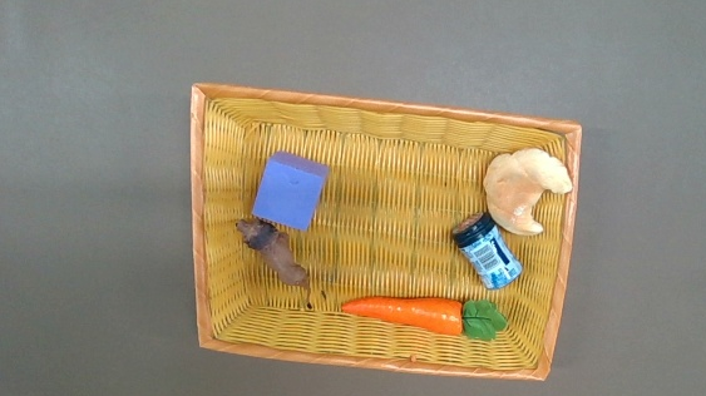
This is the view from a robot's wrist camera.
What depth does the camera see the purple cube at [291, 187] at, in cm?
Roughly 49.1cm.
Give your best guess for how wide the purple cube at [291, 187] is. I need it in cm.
That'd be about 6.0cm.
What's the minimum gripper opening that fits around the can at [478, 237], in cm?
4.2cm, roughly.
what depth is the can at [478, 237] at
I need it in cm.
It's about 52.1cm away.
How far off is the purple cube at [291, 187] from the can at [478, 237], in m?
Estimated: 0.202m.
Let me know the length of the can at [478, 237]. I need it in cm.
I'd say 8.3cm.
